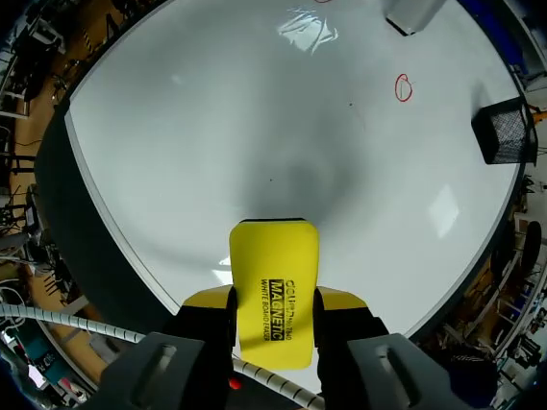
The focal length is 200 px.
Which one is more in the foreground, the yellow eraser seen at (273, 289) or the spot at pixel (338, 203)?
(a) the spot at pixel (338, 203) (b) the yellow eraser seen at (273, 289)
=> b
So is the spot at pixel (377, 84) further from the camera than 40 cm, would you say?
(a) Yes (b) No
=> b
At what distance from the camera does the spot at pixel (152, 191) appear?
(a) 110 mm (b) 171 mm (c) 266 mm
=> b
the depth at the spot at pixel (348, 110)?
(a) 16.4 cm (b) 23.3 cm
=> a
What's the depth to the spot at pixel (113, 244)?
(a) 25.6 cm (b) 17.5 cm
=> b
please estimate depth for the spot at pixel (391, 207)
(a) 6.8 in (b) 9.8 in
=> a
